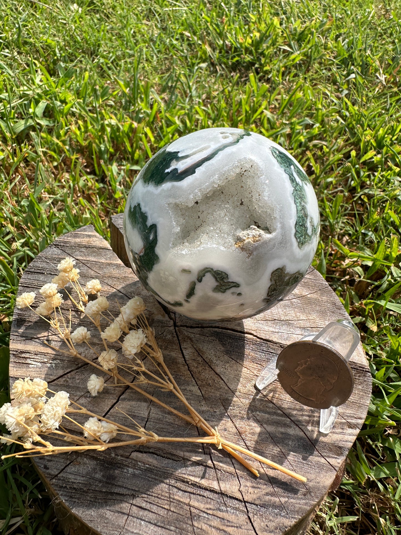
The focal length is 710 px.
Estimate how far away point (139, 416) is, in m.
0.24
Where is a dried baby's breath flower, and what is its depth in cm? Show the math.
Position in the image: (54, 411)
Endpoints: (44, 430), (64, 391)
Size in pixels = sqrt((64 - 44)^2 + (430 - 391)^2) = 44 px
Actual size: about 1.3 cm
Depth = focal length * actual size / size in pixels = 710 * 1.3 / 44 = 21.0 cm
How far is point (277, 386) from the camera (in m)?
0.26
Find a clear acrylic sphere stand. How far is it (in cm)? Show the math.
Position in the image: (331, 339)
Endpoints: (262, 389), (350, 320)
Size in pixels = sqrt((350 - 262)^2 + (389 - 320)^2) = 112 px
Actual size: about 4.0 cm
Depth = focal length * actual size / size in pixels = 710 * 4.0 / 112 = 25.4 cm
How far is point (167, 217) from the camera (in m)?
0.22
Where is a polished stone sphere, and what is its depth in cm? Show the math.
Position in the image: (222, 224)
Endpoints: (132, 266), (310, 184)
Size in pixels = sqrt((310 - 132)^2 + (266 - 184)^2) = 196 px
Actual size: about 6.2 cm
Depth = focal length * actual size / size in pixels = 710 * 6.2 / 196 = 22.5 cm
